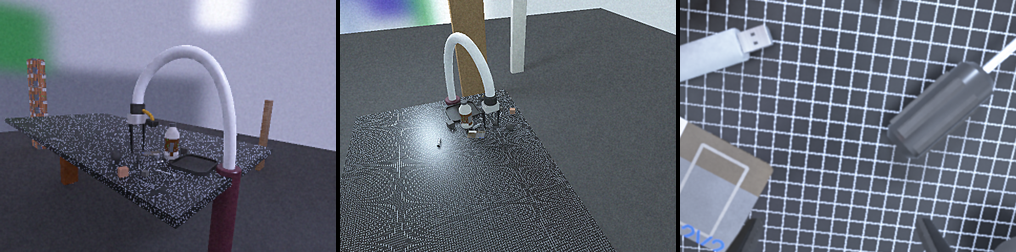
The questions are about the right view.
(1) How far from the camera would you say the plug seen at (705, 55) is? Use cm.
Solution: 12.5 centimeters
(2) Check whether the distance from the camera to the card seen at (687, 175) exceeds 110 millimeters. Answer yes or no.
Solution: yes
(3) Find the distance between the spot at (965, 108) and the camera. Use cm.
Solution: 12.6 centimeters
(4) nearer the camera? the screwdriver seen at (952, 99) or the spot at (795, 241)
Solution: the screwdriver seen at (952, 99)
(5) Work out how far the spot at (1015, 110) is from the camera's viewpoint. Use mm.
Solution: 148 millimeters
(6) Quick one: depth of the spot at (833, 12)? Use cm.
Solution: 13.6 centimeters
